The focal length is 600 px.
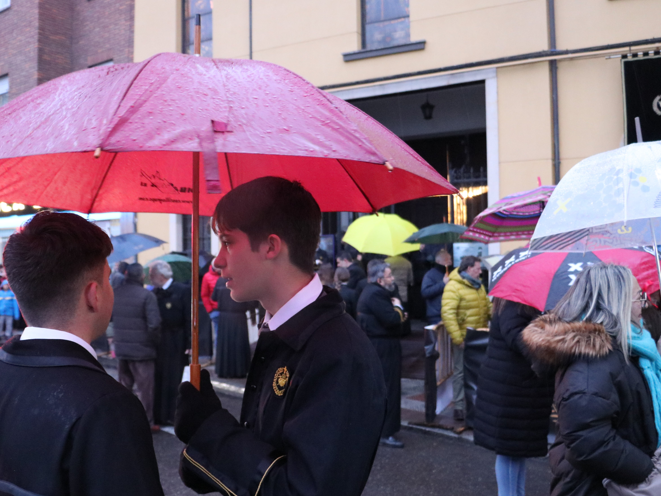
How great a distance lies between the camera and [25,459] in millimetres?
1352

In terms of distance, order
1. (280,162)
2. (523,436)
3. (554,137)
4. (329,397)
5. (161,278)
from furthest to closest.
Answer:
(554,137) → (161,278) → (523,436) → (280,162) → (329,397)

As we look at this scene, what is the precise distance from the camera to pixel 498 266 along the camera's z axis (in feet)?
17.9

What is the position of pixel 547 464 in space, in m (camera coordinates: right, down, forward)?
(2.11, 2.11, 5.96)

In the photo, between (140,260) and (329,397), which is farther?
(140,260)

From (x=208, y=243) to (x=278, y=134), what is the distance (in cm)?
1258

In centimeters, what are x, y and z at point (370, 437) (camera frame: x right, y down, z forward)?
(10, 50, 157)

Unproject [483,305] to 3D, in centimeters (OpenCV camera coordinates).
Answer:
(181, 69, 720)

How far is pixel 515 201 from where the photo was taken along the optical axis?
5.21 metres

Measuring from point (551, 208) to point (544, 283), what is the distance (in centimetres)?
167

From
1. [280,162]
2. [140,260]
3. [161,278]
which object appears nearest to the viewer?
[280,162]

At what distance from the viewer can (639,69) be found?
9.45 metres

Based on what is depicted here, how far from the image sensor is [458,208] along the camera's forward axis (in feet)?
43.1

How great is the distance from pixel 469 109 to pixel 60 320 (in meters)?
12.1

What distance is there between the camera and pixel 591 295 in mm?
3048

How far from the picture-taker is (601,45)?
32.1 feet

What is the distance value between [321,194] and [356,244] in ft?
23.5

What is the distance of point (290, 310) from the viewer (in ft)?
5.83

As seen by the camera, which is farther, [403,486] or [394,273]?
[394,273]

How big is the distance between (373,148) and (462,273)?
566 cm

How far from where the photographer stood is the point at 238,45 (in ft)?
42.6

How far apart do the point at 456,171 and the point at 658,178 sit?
10.3 meters

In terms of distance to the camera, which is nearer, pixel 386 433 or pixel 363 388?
pixel 363 388
